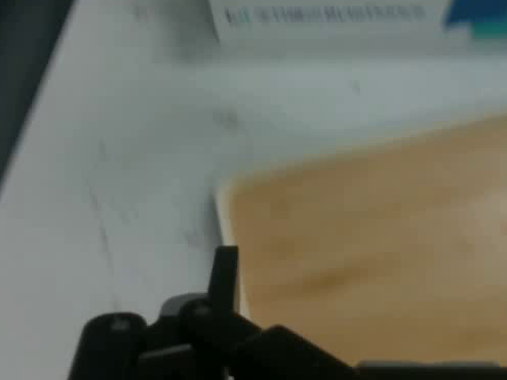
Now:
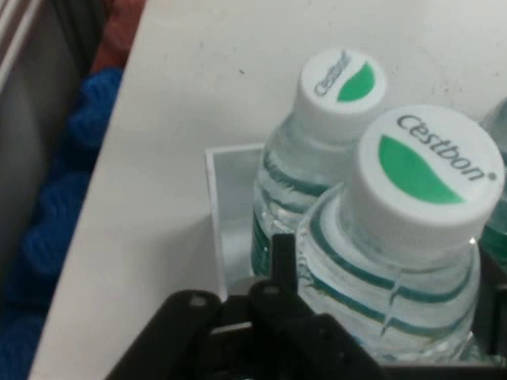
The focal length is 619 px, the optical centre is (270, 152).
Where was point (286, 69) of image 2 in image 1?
out of view
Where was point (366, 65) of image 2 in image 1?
out of view
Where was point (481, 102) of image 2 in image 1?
out of view
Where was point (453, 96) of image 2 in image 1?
out of view
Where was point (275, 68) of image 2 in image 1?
out of view
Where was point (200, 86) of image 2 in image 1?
out of view
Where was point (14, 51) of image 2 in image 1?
out of view
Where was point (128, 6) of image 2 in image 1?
out of view
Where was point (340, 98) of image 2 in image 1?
out of view
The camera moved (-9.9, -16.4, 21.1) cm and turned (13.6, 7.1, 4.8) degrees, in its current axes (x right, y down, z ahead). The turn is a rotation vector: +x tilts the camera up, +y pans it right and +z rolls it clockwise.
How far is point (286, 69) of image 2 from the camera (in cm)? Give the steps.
In image 1: out of view, so can't triangulate
Depth by eye ≈ 48.7 cm
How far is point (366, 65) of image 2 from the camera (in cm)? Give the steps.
In image 1: out of view, so can't triangulate
Depth by eye ≈ 22.4 cm
